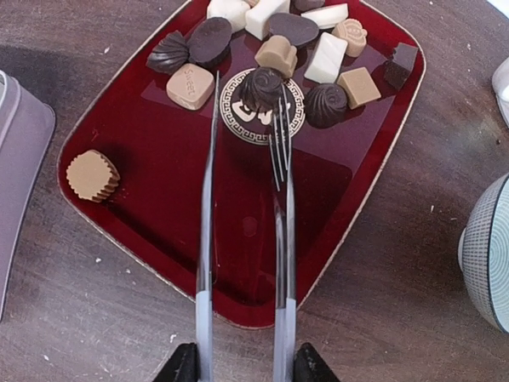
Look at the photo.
Operator: To shrink the gap between the dark chocolate at x=326, y=101 and the round tan chocolate at x=92, y=174, which way in the picture should the dark chocolate at x=326, y=101 be slid, left or right?
1) left 2) right
Robot: 1)
Operator: If the round tan chocolate at x=92, y=174 is struck on the side facing toward the dark chocolate at x=326, y=101, which way does it get knocked from the camera's view, right or left?
1) left 2) right
Robot: 1)
